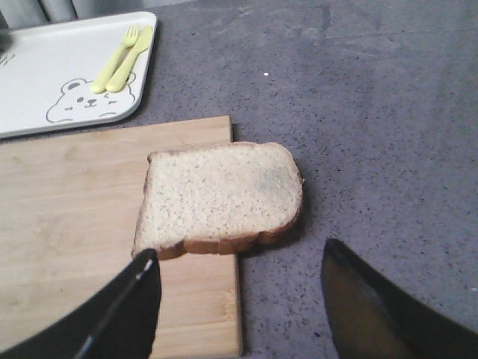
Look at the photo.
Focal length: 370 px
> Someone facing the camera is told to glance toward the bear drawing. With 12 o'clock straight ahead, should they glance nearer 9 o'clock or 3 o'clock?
3 o'clock
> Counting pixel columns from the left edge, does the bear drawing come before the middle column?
yes
